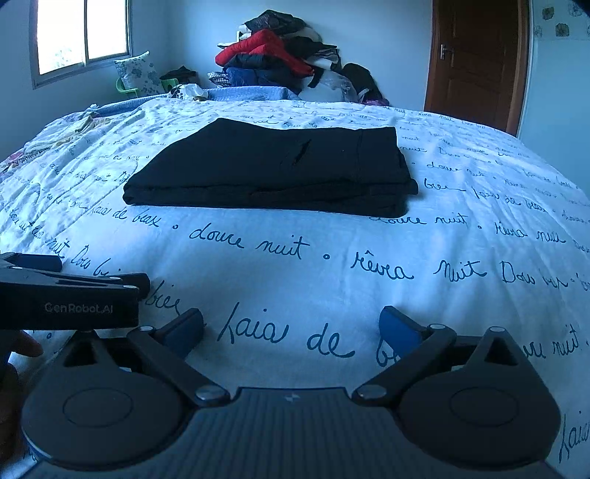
The wrinkled white quilt @ x=332, y=258 sits eighteen centimetres from the camera.
The wrinkled white quilt @ x=332, y=258 lies at a distance from pixel x=309, y=104 of about fifty-six centimetres.
The range from the camera to pixel x=80, y=346 is seven centimetres.
Along the optical axis, pixel x=420, y=31 is offset behind pixel x=295, y=256 by one hundred thirty-five centimetres.
